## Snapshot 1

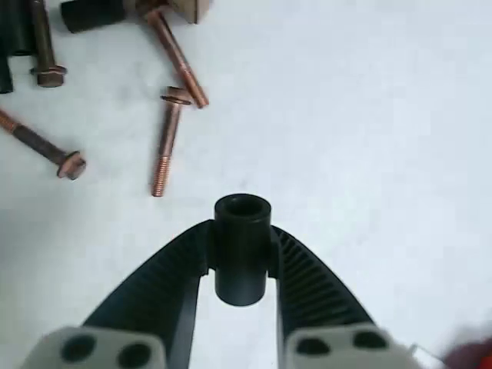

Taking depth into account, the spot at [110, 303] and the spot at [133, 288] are 0.3 inches apart.
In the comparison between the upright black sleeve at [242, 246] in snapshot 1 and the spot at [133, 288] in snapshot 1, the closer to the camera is the spot at [133, 288] in snapshot 1.
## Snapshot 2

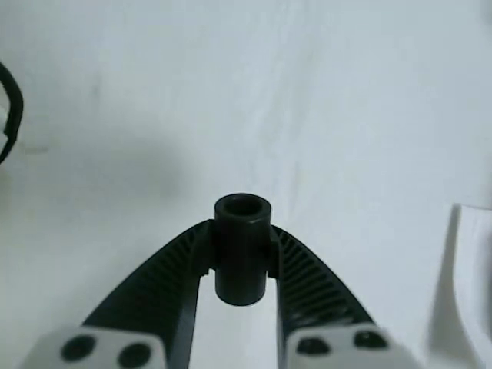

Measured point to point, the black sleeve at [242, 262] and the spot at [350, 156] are 4.0 inches apart.
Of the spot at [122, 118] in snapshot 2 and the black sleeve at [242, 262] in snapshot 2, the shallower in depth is the black sleeve at [242, 262] in snapshot 2.
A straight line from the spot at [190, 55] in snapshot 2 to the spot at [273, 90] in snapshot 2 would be 1.8 inches long.
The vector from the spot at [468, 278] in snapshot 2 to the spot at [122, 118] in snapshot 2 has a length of 8.3 inches.
